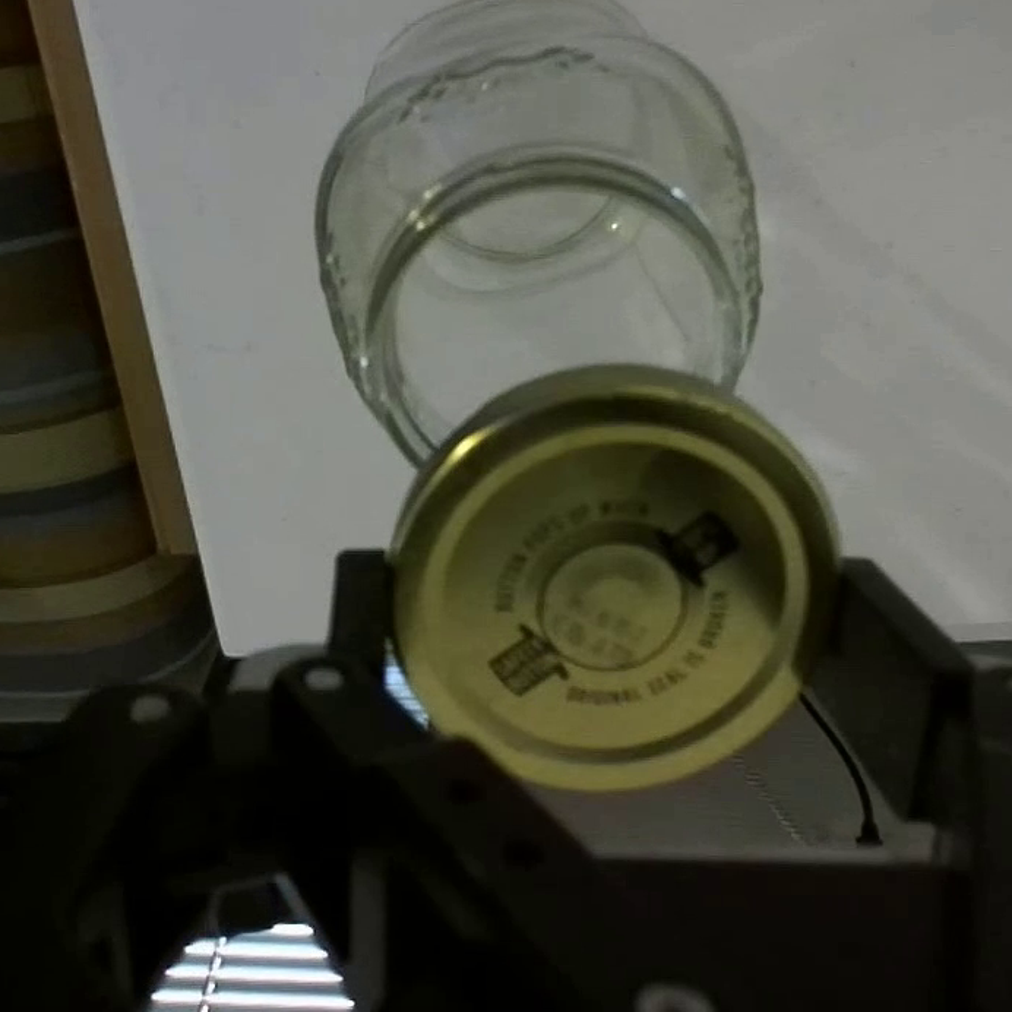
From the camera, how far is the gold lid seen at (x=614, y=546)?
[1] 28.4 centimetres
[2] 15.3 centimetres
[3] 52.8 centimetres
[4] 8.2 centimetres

[2]

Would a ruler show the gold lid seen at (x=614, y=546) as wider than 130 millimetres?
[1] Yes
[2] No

[2]

